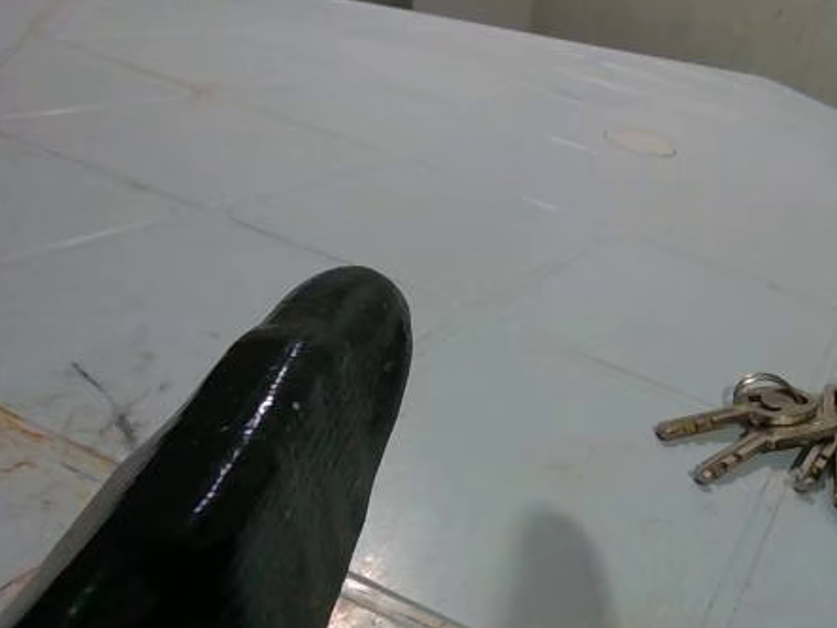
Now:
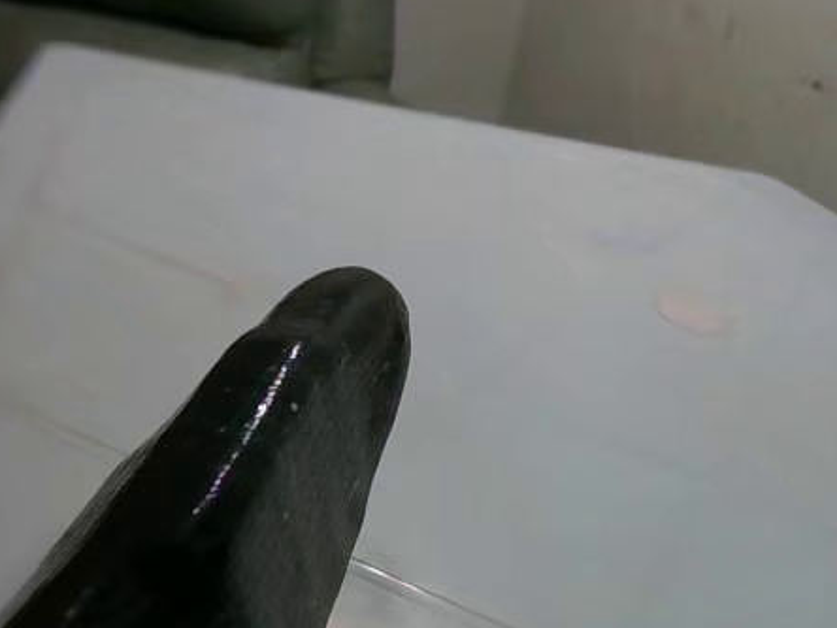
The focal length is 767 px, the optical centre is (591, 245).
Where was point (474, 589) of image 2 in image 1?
[416, 253]
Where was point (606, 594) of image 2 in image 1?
[532, 268]
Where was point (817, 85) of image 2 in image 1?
out of view
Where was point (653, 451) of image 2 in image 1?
[598, 207]
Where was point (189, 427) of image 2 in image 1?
on the gripper
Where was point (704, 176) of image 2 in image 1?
[696, 67]
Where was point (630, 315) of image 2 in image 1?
[598, 137]
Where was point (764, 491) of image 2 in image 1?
[697, 236]
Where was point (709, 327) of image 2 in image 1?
[674, 150]
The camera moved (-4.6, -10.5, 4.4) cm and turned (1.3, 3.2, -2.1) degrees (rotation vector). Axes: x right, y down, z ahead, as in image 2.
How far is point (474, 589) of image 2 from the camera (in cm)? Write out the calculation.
In image 1: (416, 253)
Lens distortion: small
Corrected for the turn = (416, 253) rotated by (-1.3, -3.2, 2.1) degrees = (370, 263)
Shift in y = 263 - 589 = -326 px
Pixels from centre = 263 - 245 = 18 px
Depth = (focal length · move down - pixels from centre · move ahead) / shift = (767 · (-10.5) - 18 · 4.4) / (-326) = (-8053.5 - 79.2) / (-326) = -8132.7 / (-326) = 24.9 cm
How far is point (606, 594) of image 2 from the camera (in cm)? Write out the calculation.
In image 1: (532, 268)
Lens distortion: small
Corrected for the turn = (532, 268) rotated by (-1.3, -3.2, 2.1) degrees = (487, 283)
Shift in y = 283 - 594 = -311 px
Pixels from centre = 283 - 245 = 38 px
Depth = (focal length · move down - pixels from centre · move ahead) / shift = (767 · (-10.5) - 38 · 4.4) / (-311) = (-8053.5 - 167.2) / (-311) = -8220.7 / (-311) = 26.4 cm
